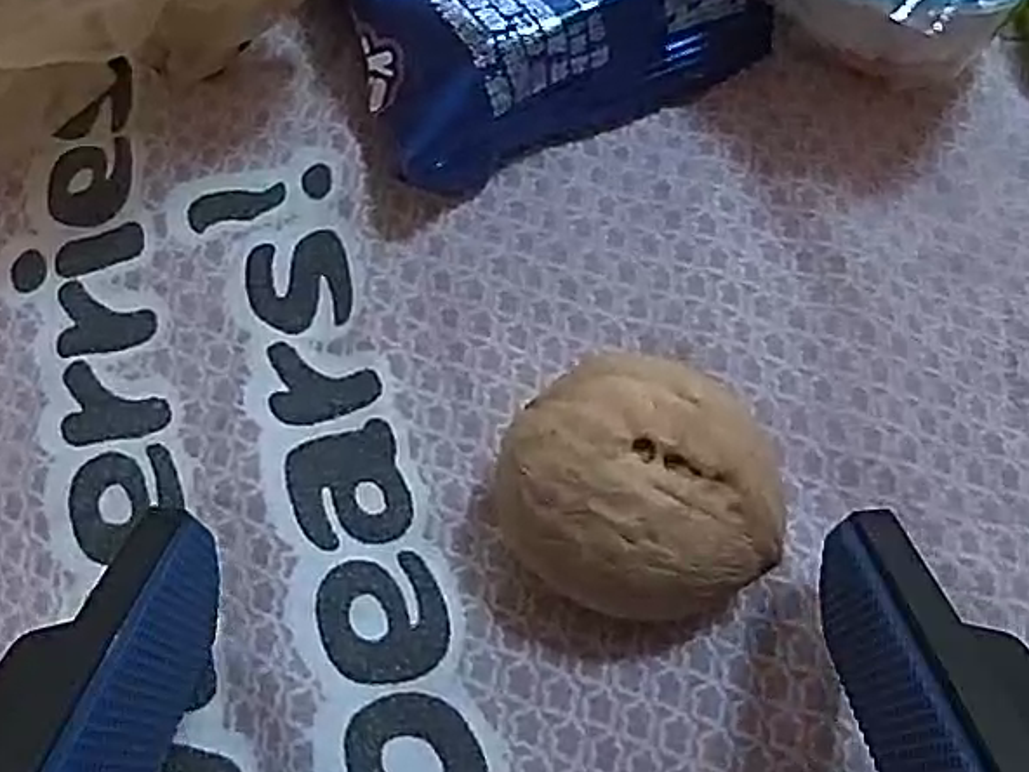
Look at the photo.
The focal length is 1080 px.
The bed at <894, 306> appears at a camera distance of 0.152 m.
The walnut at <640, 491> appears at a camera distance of 0.115 m.
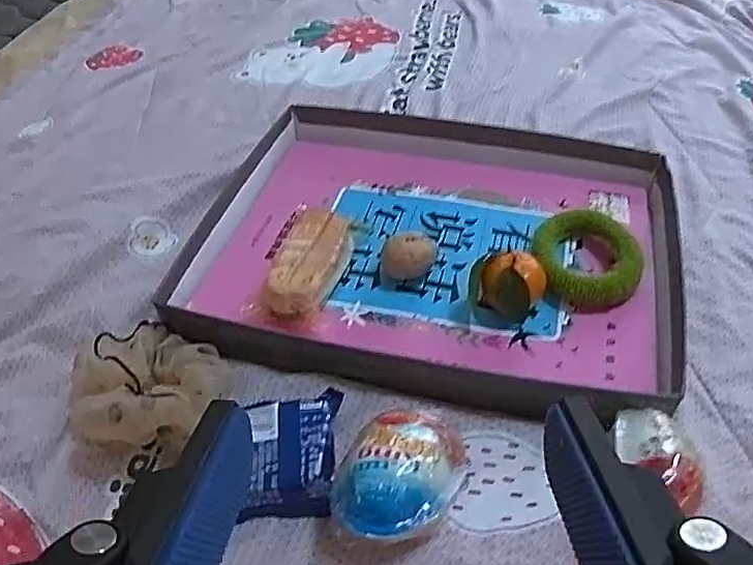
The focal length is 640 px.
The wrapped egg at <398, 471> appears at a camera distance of 0.244 m.
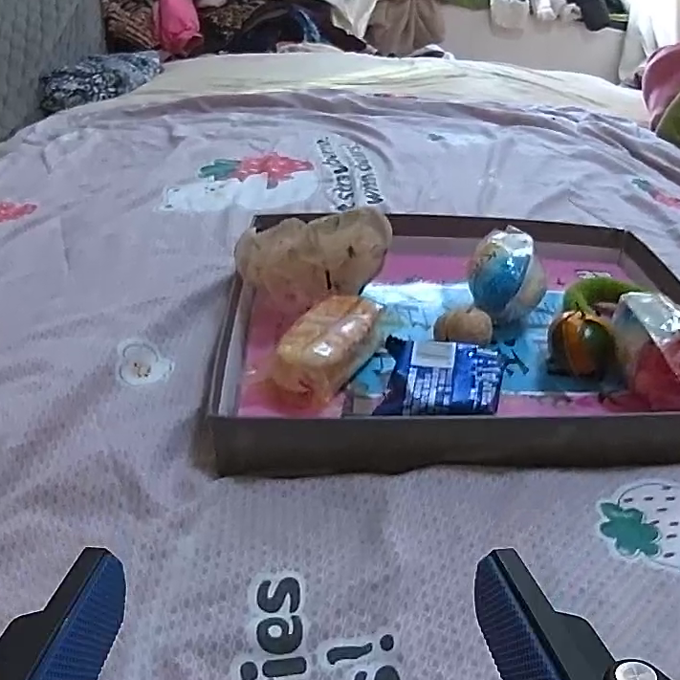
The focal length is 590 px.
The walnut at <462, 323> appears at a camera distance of 0.311 m.
